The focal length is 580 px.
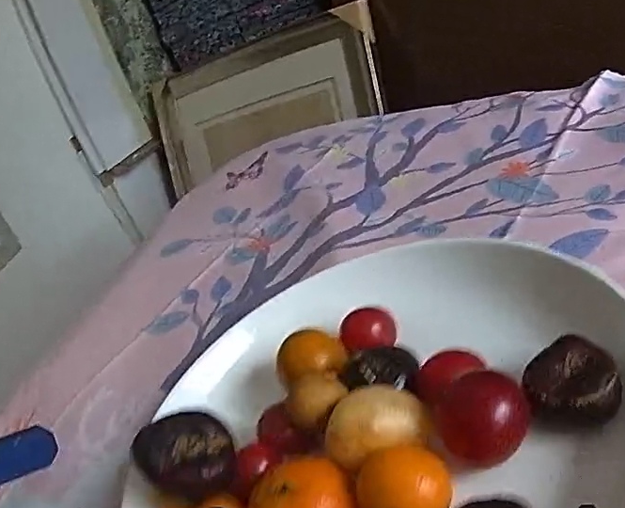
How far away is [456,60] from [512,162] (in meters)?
0.786

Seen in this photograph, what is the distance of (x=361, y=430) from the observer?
22.1cm

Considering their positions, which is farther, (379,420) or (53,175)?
(53,175)

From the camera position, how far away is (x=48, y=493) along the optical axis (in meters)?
0.343

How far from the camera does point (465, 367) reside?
0.816ft

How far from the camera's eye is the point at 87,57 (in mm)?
1444

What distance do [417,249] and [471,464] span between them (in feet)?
0.486

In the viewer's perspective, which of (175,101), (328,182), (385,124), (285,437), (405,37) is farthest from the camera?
(175,101)

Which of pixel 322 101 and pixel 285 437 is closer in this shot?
pixel 285 437

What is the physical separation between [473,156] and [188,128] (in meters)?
1.163

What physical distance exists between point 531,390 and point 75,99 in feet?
4.888

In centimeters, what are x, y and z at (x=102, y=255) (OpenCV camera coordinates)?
(-56.7, -1.4, 149.9)

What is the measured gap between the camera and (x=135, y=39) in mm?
1560

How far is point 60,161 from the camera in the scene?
4.609ft

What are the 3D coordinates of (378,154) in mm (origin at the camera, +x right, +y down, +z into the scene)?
(64, -101, 580)

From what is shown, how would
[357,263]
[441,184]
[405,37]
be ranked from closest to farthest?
[357,263], [441,184], [405,37]

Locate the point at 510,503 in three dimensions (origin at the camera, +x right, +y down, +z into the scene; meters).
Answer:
(0.068, 0.085, 0.178)

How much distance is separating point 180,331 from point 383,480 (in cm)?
28.4

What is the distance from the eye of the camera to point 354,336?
295 mm

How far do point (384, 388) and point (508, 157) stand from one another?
30.2cm

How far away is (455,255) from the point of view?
31.8 cm

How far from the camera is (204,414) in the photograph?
0.248 metres

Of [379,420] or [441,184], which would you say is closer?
[379,420]
